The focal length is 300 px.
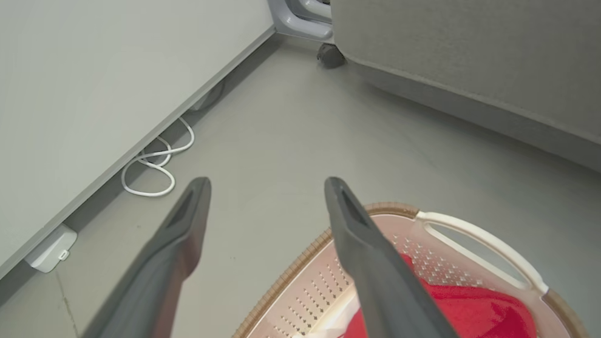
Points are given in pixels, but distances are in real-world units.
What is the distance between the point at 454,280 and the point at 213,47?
596 millimetres

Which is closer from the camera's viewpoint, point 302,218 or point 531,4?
point 531,4

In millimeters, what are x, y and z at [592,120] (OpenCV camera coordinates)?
(319, -53, 332)

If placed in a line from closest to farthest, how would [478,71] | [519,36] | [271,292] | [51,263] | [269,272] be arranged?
[271,292], [519,36], [478,71], [269,272], [51,263]

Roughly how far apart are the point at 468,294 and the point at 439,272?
4.5 centimetres

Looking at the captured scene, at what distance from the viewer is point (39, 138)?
0.444 metres

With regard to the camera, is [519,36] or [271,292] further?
[519,36]

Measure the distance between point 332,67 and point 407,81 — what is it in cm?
25.9

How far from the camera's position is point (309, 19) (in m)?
0.728

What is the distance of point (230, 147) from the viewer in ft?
2.058

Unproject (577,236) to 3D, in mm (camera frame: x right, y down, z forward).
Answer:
(360, 89, 399)

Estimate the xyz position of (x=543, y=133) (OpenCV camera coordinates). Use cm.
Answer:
(31.3, -4.6, 39.5)

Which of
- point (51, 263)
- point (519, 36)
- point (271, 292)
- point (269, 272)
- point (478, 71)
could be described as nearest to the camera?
point (271, 292)

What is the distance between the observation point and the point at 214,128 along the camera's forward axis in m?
0.672

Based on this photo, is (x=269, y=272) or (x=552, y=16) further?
(x=269, y=272)

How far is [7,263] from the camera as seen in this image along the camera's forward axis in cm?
48.6

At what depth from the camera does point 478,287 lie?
0.308m

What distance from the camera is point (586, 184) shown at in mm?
433

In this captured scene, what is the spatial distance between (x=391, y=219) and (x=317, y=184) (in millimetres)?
218

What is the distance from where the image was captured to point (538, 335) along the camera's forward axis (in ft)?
0.870

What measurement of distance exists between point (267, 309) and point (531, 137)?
1.361 feet

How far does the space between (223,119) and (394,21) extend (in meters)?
0.420

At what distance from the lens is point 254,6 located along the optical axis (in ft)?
2.145
